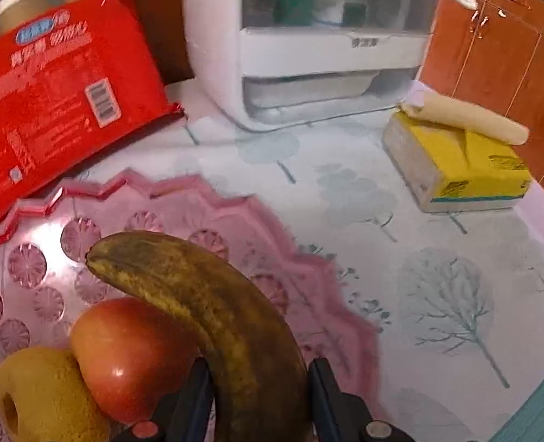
* **the apple near column 129, row 357 depth value:** 12.5 centimeters
* **nearer of the brown banana near column 227, row 341 and pixel column 187, row 354:** The brown banana near column 227, row 341
* **range delta pixel column 380, row 98 minus the yellow pear near column 48, row 401:** 27.1 centimeters
* **distance camera to pixel column 444, row 53:** 155.3 centimeters
* **est. distance the brown banana near column 227, row 341 to the apple near column 129, row 357:** 5.8 centimeters
* **larger camera distance pixel column 352, row 38 or pixel column 324, row 90:** Pixel column 324, row 90
